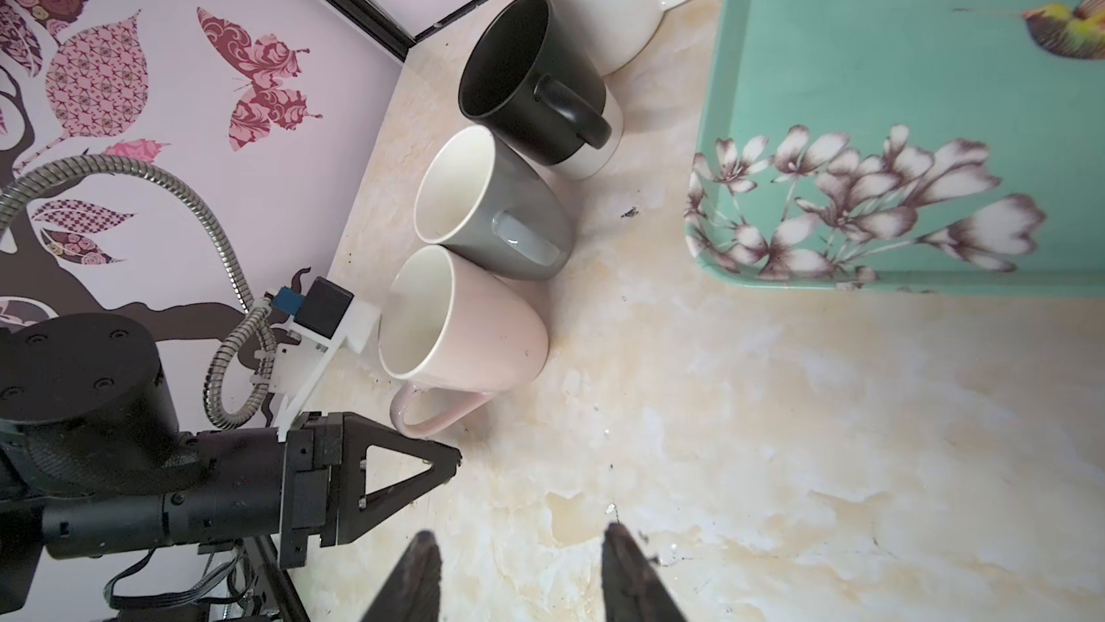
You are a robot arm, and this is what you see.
> For the slowest grab of the teal tray at (930, 141), should the gripper parked at the left or right edge of the picture be used?
left
> If this image were a map with north pointing up, which of the grey mug at (489, 209) or the cream mug at (463, 338) would lie further north?
the grey mug
